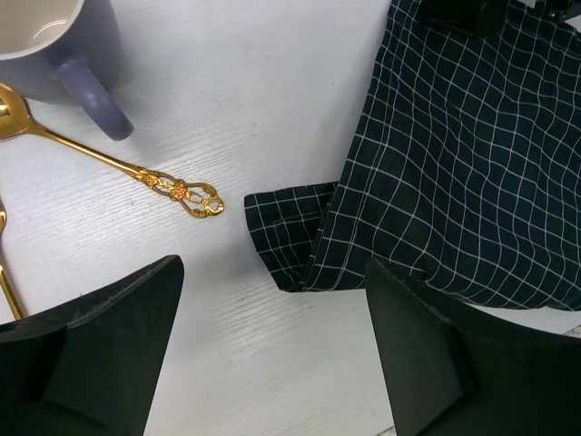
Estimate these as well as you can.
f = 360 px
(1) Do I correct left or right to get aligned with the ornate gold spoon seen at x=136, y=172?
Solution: left
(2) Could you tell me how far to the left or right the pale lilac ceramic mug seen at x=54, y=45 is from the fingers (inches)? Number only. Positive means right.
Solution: -3.7
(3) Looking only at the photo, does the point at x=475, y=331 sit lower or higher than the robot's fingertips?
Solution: lower
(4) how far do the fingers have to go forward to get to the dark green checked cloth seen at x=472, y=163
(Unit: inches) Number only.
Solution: 5.4
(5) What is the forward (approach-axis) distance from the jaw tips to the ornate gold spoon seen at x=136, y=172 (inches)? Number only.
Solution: 4.0
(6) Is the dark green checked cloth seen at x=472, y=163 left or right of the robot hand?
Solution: right
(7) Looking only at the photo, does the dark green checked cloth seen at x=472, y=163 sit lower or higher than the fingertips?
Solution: higher
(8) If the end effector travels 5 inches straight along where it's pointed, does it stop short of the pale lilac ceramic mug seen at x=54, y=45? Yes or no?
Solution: no
